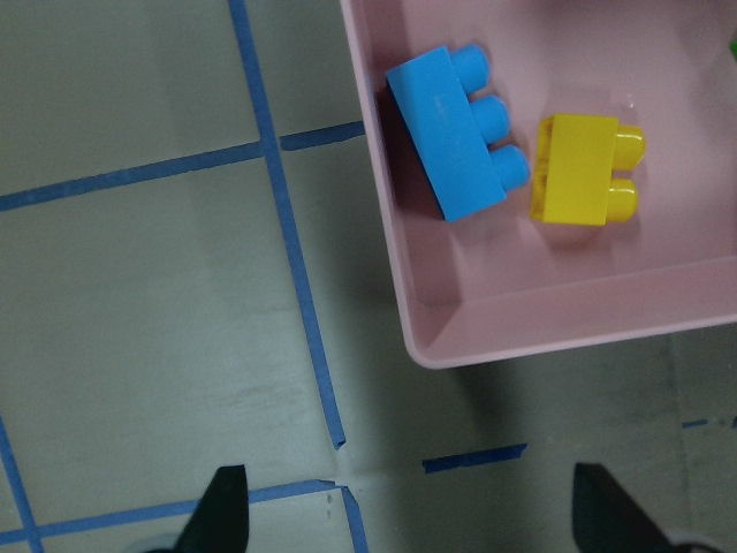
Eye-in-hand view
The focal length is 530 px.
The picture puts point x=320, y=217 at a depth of 354 mm.
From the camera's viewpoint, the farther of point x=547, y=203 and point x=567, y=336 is point x=547, y=203.
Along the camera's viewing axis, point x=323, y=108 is 344 mm out.
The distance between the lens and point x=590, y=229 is 348 mm.
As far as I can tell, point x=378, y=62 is 336 mm from the camera.
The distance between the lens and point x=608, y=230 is 348 mm.
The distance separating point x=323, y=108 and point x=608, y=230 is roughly 201 mm.
